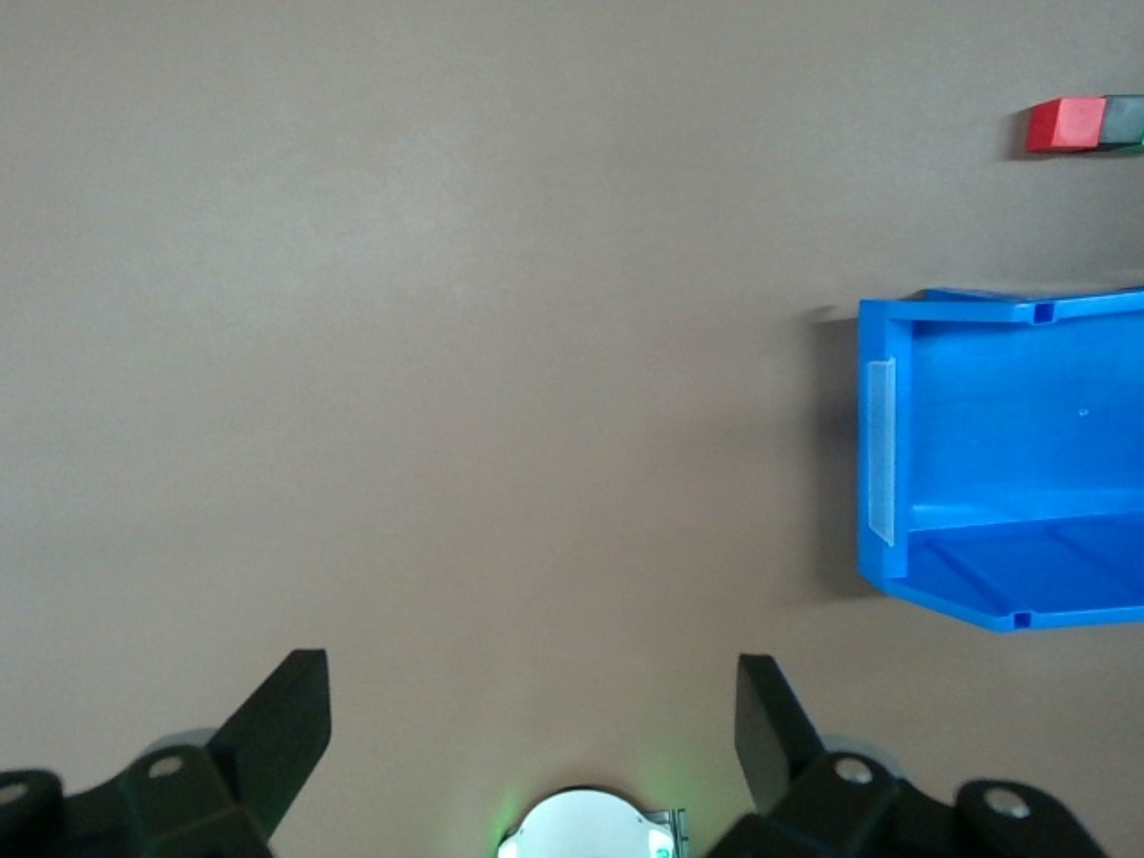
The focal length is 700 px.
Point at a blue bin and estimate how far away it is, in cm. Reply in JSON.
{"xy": [1003, 401], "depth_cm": 60.1}
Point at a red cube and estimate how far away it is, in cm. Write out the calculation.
Position in the image: (1062, 124)
Opposite edges: (1066, 97), (1066, 151)
Size in the image = 151 − 97 = 54 px
Actual size ≈ 3.8 cm
Depth = focal length × actual size / size in the image = 700 × 3.8 / 54 = 49.3 cm
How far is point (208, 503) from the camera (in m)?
0.641
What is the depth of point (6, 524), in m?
0.652
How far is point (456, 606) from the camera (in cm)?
65.9
